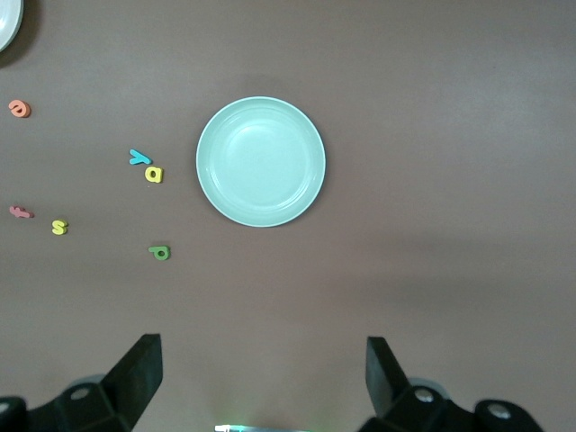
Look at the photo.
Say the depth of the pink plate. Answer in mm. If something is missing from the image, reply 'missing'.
missing
Where in the image do you see the green plate, and how far from the camera (in mm)? If something is missing from the image, reply 'missing'.
[262, 162], 555 mm
